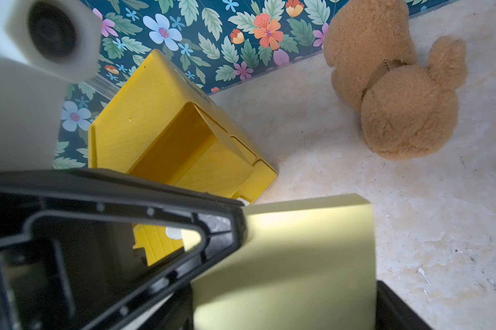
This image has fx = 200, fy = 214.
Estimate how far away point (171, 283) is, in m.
0.070
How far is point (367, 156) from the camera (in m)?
0.347
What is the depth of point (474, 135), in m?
0.286
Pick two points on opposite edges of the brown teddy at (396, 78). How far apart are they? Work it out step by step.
Actual size ≈ 18.1 cm
Opposite edges: (331, 78), (465, 78)
Apparent size = 465 - 331 = 134 px
